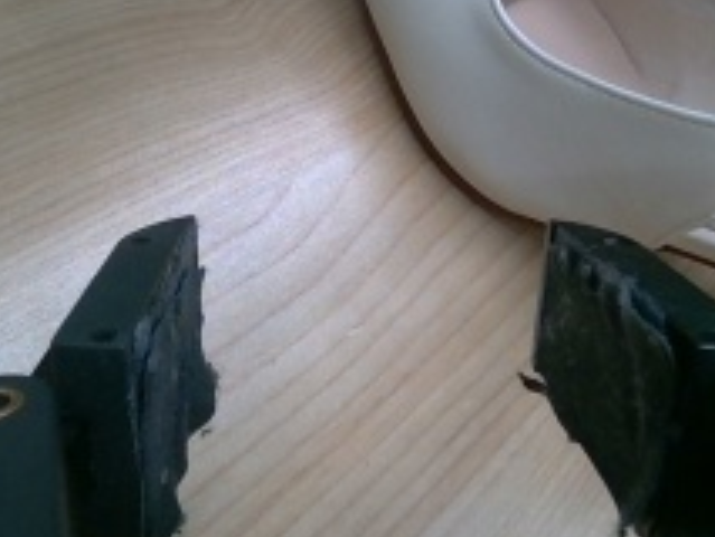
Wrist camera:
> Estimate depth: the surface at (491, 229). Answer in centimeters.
18.8 centimeters
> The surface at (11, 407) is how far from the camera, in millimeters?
67 millimeters
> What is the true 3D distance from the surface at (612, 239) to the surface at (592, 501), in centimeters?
9.3 centimeters
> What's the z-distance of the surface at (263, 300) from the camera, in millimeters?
157 millimeters
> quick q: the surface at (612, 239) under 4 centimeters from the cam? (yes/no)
no
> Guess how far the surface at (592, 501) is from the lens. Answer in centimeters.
17.0 centimeters
